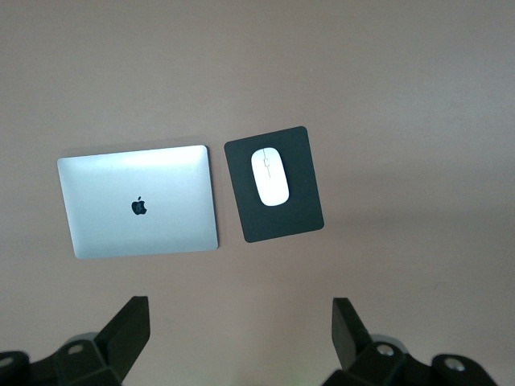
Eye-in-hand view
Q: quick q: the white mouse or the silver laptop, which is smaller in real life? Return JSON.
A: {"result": "white mouse"}
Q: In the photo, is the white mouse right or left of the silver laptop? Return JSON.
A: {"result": "right"}
